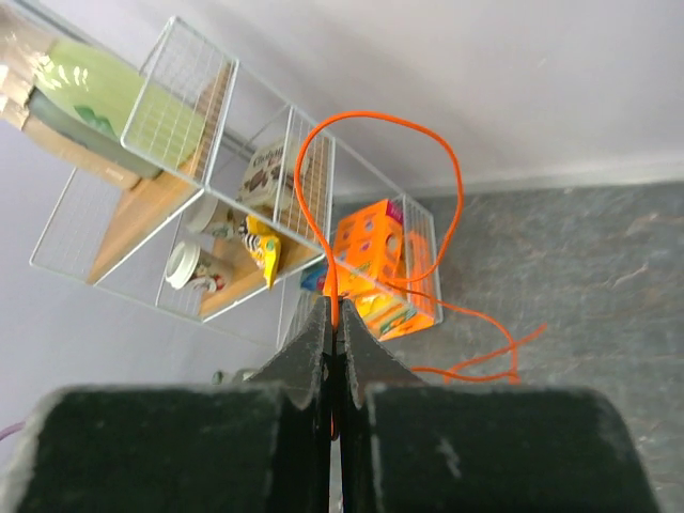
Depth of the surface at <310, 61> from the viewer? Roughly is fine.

About 22 in.

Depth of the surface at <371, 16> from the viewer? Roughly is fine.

About 18 in.

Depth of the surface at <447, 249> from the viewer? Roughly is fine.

About 27 in.

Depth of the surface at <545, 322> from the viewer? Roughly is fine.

About 20 in.

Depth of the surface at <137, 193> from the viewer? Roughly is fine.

About 22 in.

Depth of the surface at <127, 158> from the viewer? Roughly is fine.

About 19 in.

